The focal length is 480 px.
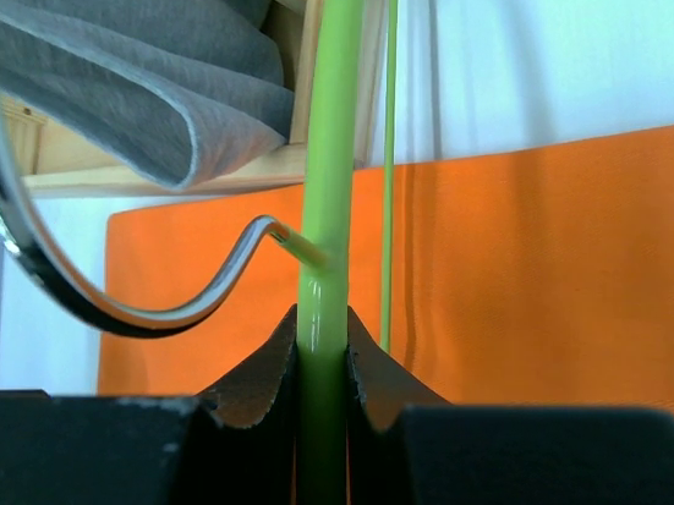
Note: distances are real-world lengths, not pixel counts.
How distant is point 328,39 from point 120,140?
11.4cm

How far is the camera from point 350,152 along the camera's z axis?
120mm

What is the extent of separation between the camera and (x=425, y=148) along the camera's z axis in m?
0.258

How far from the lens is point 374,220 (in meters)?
0.242

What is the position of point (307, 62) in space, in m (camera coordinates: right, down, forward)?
(-0.015, -0.097, 0.246)

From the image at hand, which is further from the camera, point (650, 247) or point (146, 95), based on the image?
point (146, 95)

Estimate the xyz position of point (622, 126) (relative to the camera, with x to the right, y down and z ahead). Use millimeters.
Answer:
(117, -52, 198)

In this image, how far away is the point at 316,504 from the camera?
0.103 m

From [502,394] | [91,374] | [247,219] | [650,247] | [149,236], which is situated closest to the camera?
[650,247]

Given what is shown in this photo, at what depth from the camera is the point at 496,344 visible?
0.644ft

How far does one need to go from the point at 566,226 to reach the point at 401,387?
0.128 meters

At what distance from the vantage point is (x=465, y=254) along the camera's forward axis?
8.23 inches

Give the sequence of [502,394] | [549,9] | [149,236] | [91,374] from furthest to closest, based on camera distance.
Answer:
[91,374] > [149,236] > [549,9] > [502,394]

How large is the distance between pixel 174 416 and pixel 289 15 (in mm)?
318

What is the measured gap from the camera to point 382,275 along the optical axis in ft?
0.776

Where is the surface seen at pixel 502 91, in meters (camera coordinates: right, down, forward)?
(0.080, -0.078, 0.234)

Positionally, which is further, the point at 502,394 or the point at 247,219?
the point at 247,219

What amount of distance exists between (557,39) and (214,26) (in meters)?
0.172

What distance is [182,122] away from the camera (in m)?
0.201

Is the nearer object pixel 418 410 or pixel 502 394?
pixel 418 410

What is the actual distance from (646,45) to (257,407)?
0.214m

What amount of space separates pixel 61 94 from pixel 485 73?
0.193 metres

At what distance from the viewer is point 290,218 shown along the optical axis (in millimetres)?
277
